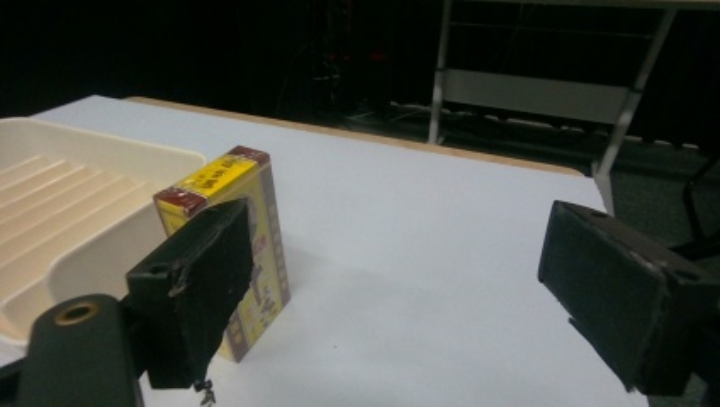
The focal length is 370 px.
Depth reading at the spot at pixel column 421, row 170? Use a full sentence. Seen from the camera, the spot at pixel column 421, row 170 lies at a depth of 42.8 cm.
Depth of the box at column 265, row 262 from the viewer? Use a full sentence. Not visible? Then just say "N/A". From the look of it, the box at column 265, row 262 is 23.1 cm from the camera.
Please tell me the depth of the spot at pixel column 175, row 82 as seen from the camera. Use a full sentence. The estimated depth of the spot at pixel column 175, row 82 from the camera is 149.9 cm.
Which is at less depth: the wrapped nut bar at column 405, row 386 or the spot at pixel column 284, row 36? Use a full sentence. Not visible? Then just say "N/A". N/A
